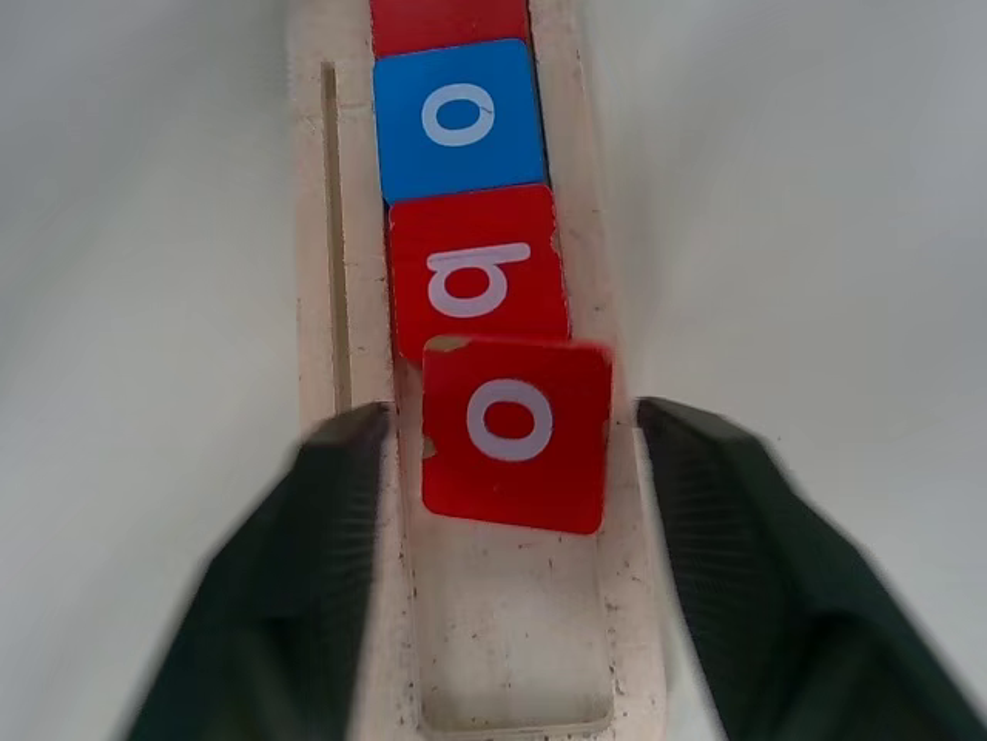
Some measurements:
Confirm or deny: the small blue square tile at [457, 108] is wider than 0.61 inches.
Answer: yes
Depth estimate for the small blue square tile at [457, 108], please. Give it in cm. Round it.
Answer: around 11 centimeters
